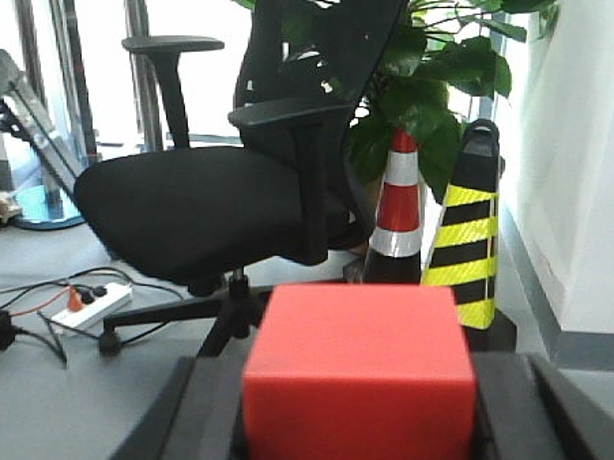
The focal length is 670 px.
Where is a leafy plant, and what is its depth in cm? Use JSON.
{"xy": [470, 66], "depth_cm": 164.0}
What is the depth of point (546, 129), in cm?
177.8
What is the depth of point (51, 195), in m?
2.256
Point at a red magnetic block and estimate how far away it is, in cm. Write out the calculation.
Location: (358, 379)
Edge pixels: (244, 418), (471, 425)
Size in pixels = √((471 - 244)² + (425 - 418)²) = 227 px
Actual size ≈ 3.0 cm
Distance from the camera = focal length · actual size / size in pixels = 670 · 3.0 / 227 = 8.9 cm
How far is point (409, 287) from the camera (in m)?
0.109
